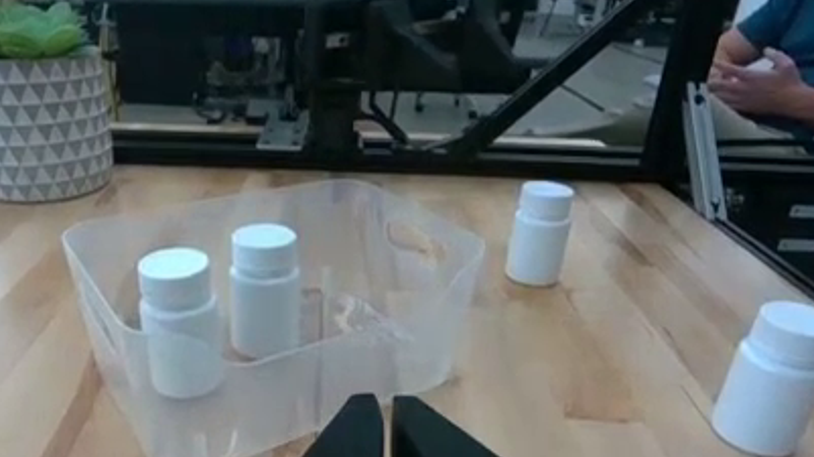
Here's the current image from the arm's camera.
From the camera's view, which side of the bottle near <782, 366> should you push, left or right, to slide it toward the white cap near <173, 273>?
Right

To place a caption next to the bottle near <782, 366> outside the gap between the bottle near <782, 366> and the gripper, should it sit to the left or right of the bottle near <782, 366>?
Right

